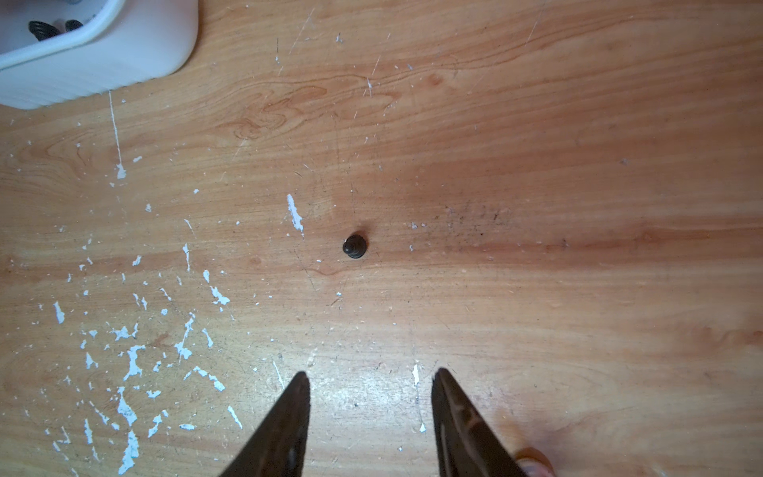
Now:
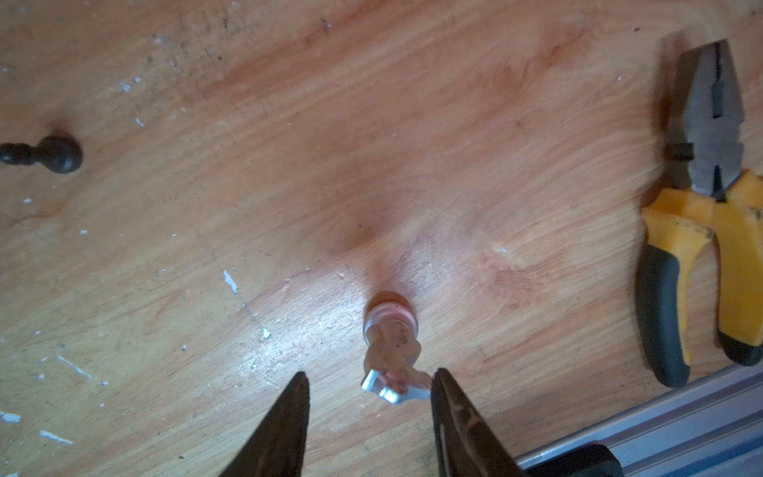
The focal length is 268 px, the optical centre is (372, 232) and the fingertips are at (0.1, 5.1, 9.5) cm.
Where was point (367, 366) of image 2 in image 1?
out of view
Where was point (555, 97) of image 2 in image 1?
[749, 368]
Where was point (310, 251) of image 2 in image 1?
[487, 384]
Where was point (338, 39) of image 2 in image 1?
[570, 255]
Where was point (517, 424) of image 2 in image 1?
out of view
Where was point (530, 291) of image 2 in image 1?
out of view
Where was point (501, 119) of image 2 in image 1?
[690, 363]
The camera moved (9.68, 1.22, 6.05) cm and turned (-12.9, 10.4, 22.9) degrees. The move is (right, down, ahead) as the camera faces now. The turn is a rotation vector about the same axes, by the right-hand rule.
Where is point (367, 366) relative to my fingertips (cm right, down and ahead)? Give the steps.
In image 1: out of view, so can't triangulate
Depth by eye ≈ 11.0 cm
Right of the camera ≈ -0.2 cm
Down from the camera ≈ 5.1 cm
From the fingertips = (right, down, depth) − fingertips = (-0.2, 5.1, 11.0) − (0.1, 5.1, 9.5) = (-0.3, 0.0, 1.5) cm
Between the fingers? maybe
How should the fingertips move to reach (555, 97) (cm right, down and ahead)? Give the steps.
In image 1: (749, 368)
Lens distortion: small
Without the rotation = (749, 368) rotated by (12.9, -10.4, -22.9) degrees = (634, 170)
Parallax in x = 634 − 555 = 79 px
Pixels from centre = 634 − 372 = 262 px
Depth = (focal length × move right − pixels from centre × move ahead) / parallax = (268 × 9.68 − 262 × 6.05) / 79 = (2594.24 − 1585.1) / 79 = 1009.14 / 79 = 12.8 cm
Right of the camera ≈ 8.8 cm
Down from the camera ≈ -6.0 cm
From the fingertips = (right, down, depth) − fingertips = (8.8, -6.0, 12.8) − (0.1, 5.1, 9.5) = (8.7, -11.1, 3.3) cm
Between the fingers? no
